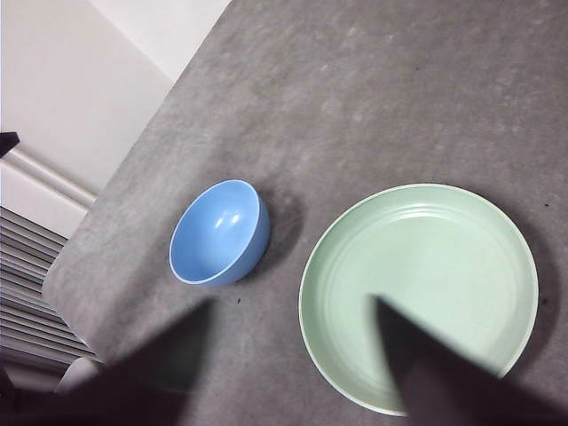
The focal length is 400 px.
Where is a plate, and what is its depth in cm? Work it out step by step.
Pixel: (436, 266)
Endpoints: (303, 339), (529, 248)
Size in the image = √((529 - 303)² + (339 - 248)²) = 244 px
Physical size ≈ 19.7 cm
Distance = focal length × physical size / size in the image = 400 × 19.7 / 244 = 32.3 cm
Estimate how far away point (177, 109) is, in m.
0.804
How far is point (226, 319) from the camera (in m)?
0.458
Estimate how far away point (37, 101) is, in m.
1.171
